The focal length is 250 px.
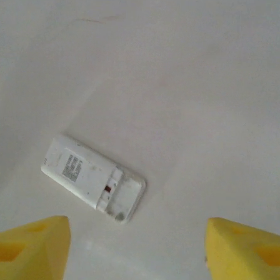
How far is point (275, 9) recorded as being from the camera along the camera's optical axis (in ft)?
0.800

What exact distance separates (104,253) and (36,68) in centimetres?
25.9

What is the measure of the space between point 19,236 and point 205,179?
0.201 meters

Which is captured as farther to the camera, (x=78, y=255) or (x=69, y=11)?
(x=69, y=11)

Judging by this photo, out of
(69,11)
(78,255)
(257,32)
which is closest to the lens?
(257,32)

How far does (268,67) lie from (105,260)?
26.3cm

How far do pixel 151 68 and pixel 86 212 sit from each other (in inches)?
7.20

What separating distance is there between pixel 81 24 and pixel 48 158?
182mm

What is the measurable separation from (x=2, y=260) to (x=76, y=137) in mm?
237

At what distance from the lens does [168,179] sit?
0.258m

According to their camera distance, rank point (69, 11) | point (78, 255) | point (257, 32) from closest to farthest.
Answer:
point (257, 32) < point (78, 255) < point (69, 11)

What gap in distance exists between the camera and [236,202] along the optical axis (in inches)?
9.21

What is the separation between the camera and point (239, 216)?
23.1 cm

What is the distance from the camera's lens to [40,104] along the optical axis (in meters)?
0.329

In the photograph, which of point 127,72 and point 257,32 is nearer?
point 257,32

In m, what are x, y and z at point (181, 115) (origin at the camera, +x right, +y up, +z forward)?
(0.045, 0.026, 0.262)

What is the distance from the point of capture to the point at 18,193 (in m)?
0.322

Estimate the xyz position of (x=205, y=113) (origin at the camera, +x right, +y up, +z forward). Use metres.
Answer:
(0.068, 0.027, 0.254)

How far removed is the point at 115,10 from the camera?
0.307 metres

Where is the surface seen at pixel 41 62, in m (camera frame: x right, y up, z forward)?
(-0.137, 0.108, 0.338)

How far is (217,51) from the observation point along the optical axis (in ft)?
0.846

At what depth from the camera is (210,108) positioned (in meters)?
0.253
